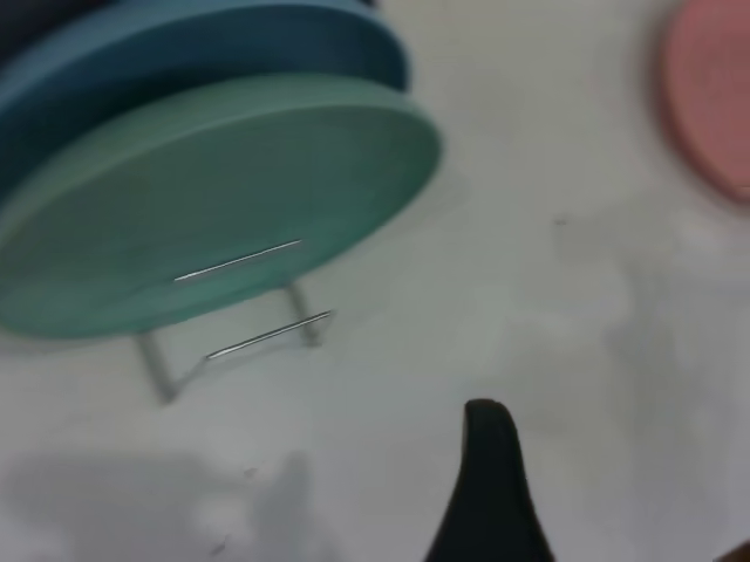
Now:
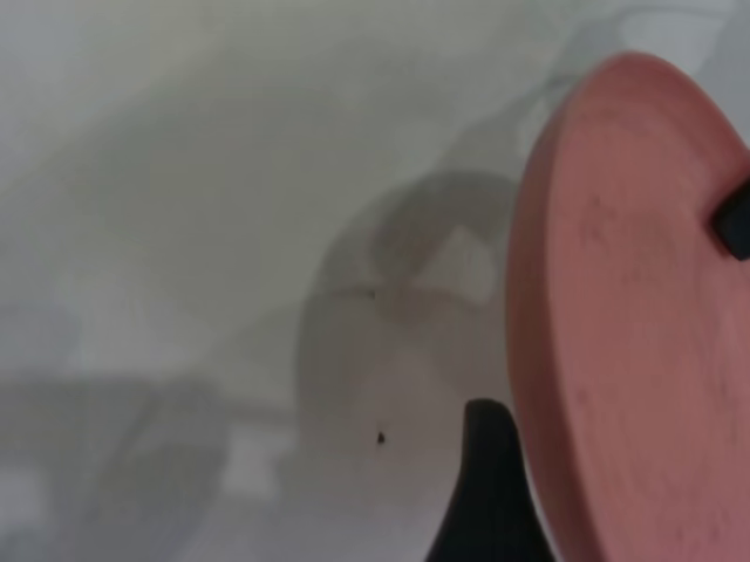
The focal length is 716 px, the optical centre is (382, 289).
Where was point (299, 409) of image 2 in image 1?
[512, 178]
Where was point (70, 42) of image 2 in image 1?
out of view
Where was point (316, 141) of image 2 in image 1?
[574, 36]
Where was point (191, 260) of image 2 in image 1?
[480, 69]
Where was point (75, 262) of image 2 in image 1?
[419, 42]
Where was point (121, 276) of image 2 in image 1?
[440, 60]
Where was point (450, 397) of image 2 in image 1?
[608, 219]
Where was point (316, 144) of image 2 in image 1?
[573, 38]
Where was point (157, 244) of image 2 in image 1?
[464, 52]
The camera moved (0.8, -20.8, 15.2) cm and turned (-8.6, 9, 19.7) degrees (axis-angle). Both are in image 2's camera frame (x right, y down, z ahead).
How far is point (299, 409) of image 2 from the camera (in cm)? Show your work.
Same point in image 1: (512, 178)
Lens distortion: small
With the camera's turn undone = (512, 178) rotated by (8.6, -9, -19.7) degrees = (338, 49)
Parallax in y = 49 − 409 = -360 px
Pixels from centre = 49 − 289 = -240 px
Depth = (focal length × move down − pixels from centre × move ahead) / parallax = (716 × (-20.8) − (-240) × 15.2) / (-360) = (-14892.8 − (-3648)) / (-360) = -11244.8 / (-360) = 31.2 cm
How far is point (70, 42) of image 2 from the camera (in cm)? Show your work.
Same point in image 1: out of view, so can't triangulate
Depth by eye ≈ 30.7 cm
